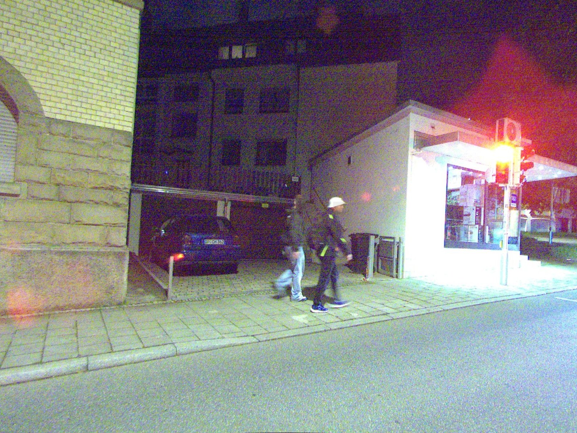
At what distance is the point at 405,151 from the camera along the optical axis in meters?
9.01

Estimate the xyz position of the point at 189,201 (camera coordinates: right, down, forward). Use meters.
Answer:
(-3.49, -0.51, 12.45)

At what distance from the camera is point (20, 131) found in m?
4.91

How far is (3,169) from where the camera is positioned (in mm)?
5006

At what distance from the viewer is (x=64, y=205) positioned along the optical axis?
522cm

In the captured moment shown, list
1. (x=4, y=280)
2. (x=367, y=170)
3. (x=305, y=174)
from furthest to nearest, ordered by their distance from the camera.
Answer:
(x=305, y=174), (x=367, y=170), (x=4, y=280)

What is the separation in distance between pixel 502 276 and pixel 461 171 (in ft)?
13.1

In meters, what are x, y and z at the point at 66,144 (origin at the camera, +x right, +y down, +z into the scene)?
(-3.26, -1.02, 5.20)

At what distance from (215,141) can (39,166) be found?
14.6m

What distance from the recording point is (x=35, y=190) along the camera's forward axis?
16.5 ft

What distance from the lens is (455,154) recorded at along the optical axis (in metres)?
9.88

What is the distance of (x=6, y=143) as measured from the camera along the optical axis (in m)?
5.06

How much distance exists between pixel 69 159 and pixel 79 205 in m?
0.65

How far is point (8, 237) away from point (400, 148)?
8.28 meters

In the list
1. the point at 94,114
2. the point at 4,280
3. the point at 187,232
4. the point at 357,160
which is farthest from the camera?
the point at 357,160

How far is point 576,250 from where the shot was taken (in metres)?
14.3

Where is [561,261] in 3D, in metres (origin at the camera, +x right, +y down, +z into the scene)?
(9.83, 1.55, 12.78)

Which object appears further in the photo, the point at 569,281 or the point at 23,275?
the point at 569,281

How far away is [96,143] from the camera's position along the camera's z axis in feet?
17.7

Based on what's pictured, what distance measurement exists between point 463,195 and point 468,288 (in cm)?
429

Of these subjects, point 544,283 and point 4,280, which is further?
point 544,283

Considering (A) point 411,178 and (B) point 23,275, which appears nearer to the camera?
(B) point 23,275

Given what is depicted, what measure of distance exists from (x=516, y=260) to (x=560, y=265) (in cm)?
137
